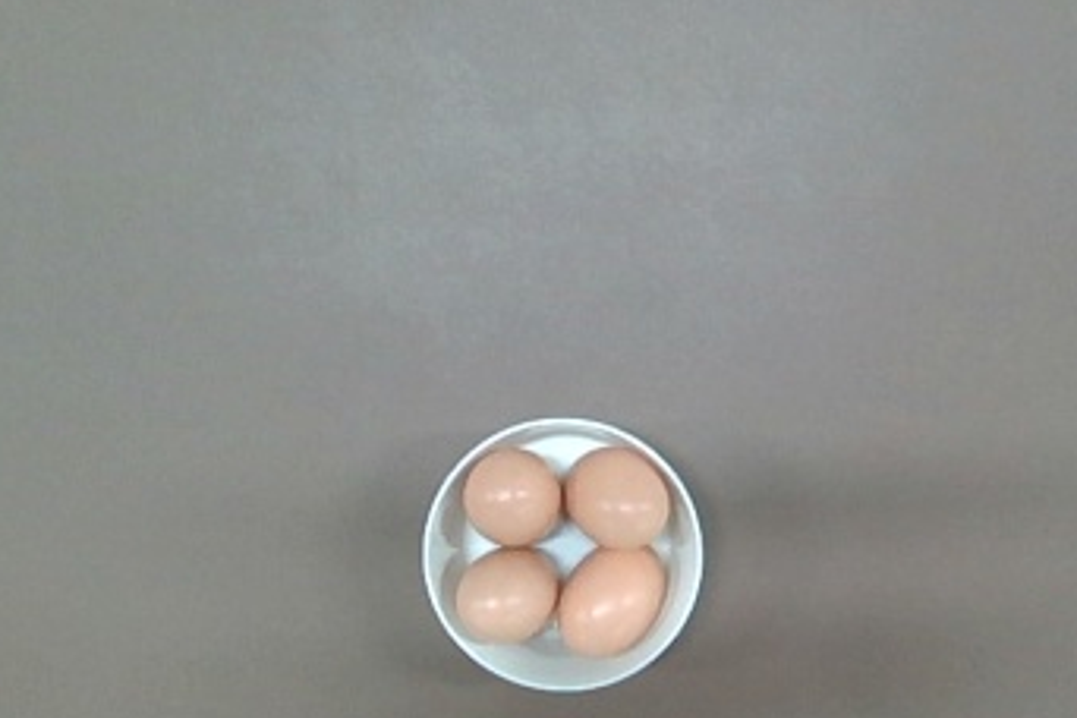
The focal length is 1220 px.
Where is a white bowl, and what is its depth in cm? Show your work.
Location: (451, 543)
Endpoints: (423, 555), (700, 555)
Apparent size = 700 - 423 = 277 px
True size ≈ 12.1 cm
Depth = focal length · true size / apparent size = 1220 · 12.1 / 277 = 53.3 cm
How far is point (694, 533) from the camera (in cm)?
53.2
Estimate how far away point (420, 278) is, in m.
0.552
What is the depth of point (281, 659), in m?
0.572
